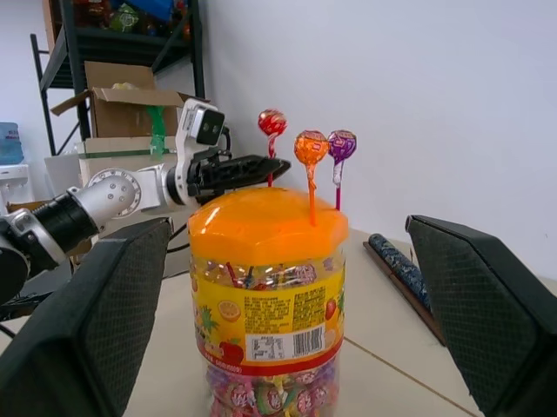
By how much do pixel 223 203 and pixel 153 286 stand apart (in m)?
0.221

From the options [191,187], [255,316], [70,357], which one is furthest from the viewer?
[191,187]

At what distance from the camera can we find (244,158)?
1.186ft

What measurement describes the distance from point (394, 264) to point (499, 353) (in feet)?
1.855

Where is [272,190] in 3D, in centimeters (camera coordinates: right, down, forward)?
(0.1, -1.5, 31.7)

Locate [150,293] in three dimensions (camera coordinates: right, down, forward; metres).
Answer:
(-0.030, 0.021, 0.083)

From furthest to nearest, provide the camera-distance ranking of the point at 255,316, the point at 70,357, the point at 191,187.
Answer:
the point at 191,187
the point at 255,316
the point at 70,357

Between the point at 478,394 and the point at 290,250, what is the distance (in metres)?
0.189

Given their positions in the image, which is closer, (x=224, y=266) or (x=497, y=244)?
(x=497, y=244)

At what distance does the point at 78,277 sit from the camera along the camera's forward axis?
65 millimetres

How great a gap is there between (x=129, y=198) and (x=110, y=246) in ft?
1.144

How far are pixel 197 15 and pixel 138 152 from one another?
65.2 cm

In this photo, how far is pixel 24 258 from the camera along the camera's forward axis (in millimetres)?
332

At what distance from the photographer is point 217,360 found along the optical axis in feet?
0.941

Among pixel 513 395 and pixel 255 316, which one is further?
pixel 255 316

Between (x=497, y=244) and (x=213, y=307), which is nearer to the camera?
(x=497, y=244)

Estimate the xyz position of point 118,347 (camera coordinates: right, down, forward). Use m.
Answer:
(-0.030, 0.027, 0.066)

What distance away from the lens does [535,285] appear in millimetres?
62

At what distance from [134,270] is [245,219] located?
0.197 metres

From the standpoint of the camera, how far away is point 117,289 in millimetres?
66

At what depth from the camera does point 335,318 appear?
11.39 inches

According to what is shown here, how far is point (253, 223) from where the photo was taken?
265mm

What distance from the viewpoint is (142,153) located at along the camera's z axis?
1097 mm
